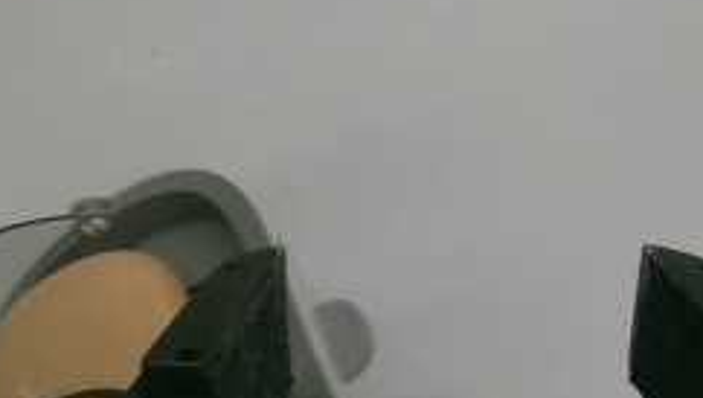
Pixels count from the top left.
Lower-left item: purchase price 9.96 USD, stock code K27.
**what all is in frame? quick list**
tan egg-shaped object, grey container, thin dark wire, black gripper fingers

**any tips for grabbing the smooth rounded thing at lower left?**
grip gently, it may roll or crack

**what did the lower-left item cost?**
9.96 USD

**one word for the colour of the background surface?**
white

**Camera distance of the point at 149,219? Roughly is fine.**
Roughly 0.17m.

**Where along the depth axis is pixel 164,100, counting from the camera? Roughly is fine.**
Somewhere near 0.27m.

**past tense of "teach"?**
taught

